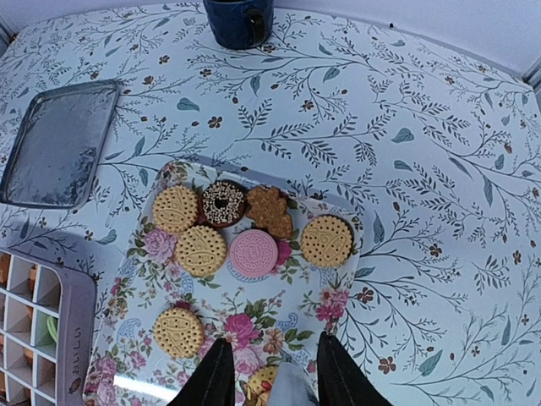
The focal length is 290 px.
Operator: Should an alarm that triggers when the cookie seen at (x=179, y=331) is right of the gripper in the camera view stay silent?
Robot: Yes.
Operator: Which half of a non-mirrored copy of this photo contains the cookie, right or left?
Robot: Left.
